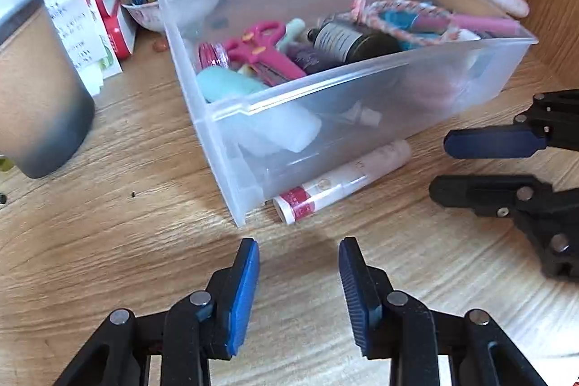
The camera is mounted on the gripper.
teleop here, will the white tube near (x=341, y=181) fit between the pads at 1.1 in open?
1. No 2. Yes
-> 2
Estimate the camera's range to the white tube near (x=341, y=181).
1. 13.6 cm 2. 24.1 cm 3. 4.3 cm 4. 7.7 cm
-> 1
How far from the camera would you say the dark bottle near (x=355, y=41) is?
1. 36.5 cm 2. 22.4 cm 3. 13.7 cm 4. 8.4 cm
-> 3
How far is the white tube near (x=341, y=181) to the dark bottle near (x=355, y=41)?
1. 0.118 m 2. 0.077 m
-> 2
